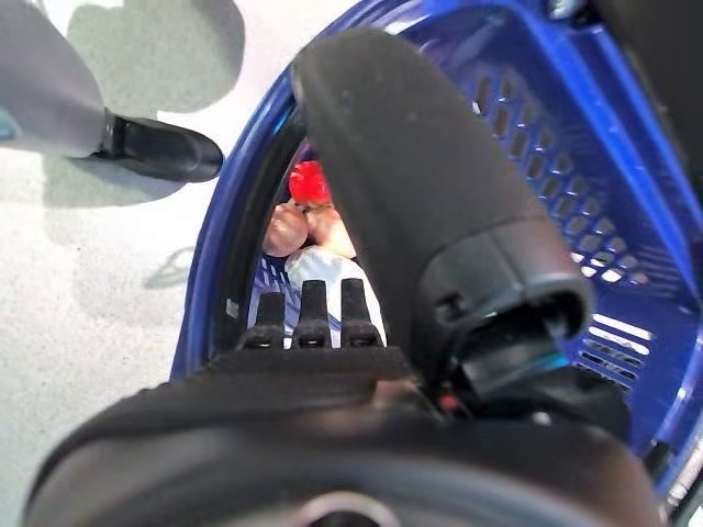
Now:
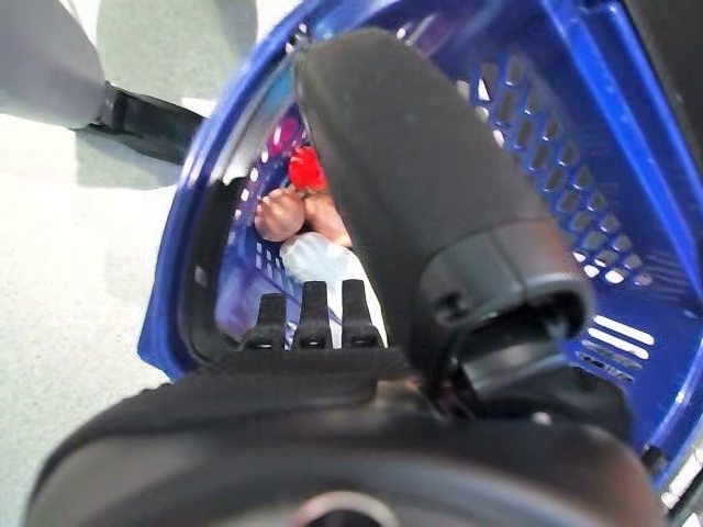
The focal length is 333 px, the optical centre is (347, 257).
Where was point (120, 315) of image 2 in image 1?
[125, 337]
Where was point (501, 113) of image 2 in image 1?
[495, 127]
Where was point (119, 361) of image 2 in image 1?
[126, 383]
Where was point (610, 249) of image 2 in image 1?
[606, 250]
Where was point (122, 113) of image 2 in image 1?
[121, 138]
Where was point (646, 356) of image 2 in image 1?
[646, 352]
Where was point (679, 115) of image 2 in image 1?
[666, 125]
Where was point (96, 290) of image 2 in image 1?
[100, 313]
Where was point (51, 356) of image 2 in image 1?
[57, 382]
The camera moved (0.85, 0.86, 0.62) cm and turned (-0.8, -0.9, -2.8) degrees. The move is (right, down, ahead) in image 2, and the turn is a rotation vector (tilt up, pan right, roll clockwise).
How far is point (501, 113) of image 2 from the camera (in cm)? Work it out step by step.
In image 1: (495, 127)
Lens distortion: small
With the camera's turn undone = (495, 127) rotated by (0.8, 0.9, 2.8) degrees = (509, 128)
Shift in y = 128 − 113 = 15 px
Pixels from centre = 128 − 257 = -129 px
Depth = (focal length × move down − pixels from centre × move ahead) ÷ shift = (333 × 0.86 − (-129) × 0.62) ÷ 15 = (286.38 − (-79.98)) ÷ 15 = 366.36 ÷ 15 = 24.4 cm
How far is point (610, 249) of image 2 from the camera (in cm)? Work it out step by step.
In image 1: (606, 250)
Lens distortion: small
With the camera's turn undone = (606, 250) rotated by (0.8, 0.9, 2.8) degrees = (615, 258)
Shift in y = 258 − 249 = 9 px, too small to triangulate
Depth by eye ≈ 27.9 cm
